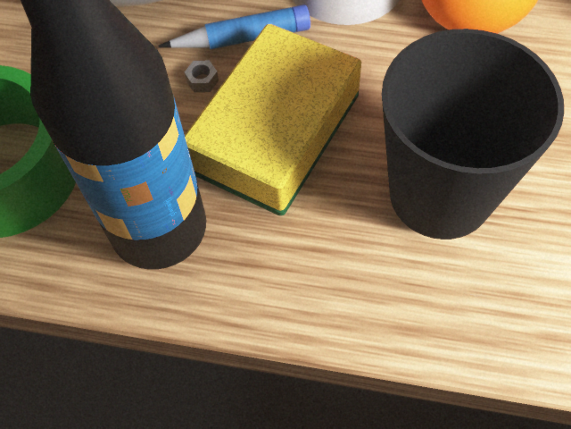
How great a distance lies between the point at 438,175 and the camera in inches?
13.58

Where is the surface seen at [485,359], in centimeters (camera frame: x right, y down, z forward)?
(11.0, 8.0, 38.8)

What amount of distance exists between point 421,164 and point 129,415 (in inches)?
42.48

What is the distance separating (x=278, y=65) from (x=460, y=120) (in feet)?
0.384

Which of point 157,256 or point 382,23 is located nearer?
point 157,256

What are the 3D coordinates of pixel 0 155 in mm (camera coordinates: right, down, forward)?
(-186, -39, 463)

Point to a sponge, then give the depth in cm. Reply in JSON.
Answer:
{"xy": [273, 118], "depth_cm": 42.6}

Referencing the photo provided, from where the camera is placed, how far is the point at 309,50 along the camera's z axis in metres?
0.450

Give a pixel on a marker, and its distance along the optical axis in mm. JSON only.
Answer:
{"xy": [242, 29], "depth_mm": 487}

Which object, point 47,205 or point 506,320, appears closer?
point 506,320

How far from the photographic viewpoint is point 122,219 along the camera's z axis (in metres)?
0.365

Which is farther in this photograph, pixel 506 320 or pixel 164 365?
pixel 164 365

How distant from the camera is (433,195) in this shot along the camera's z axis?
368 millimetres

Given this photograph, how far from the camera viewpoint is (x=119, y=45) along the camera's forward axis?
28.2 centimetres

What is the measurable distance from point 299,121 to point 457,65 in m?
0.096

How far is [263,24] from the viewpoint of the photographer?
48.8 centimetres

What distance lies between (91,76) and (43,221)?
18.3 cm

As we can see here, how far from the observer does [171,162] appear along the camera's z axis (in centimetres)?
34.4

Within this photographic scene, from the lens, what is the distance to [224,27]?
0.486 m
